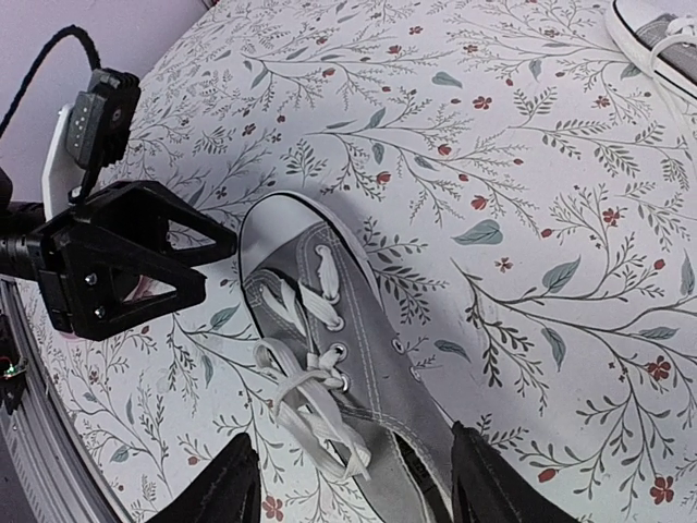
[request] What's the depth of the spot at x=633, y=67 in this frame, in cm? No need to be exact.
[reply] It's roughly 24 cm from the lens.
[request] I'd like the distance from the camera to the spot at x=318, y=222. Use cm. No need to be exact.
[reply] I'd say 24 cm.
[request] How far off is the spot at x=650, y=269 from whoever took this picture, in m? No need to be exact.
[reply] I'd say 0.19 m.
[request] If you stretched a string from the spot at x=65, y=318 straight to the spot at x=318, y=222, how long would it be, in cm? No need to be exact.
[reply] The distance is about 17 cm.
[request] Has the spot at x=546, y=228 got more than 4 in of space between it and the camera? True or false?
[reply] True.
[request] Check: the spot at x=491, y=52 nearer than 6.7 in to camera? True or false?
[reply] False.
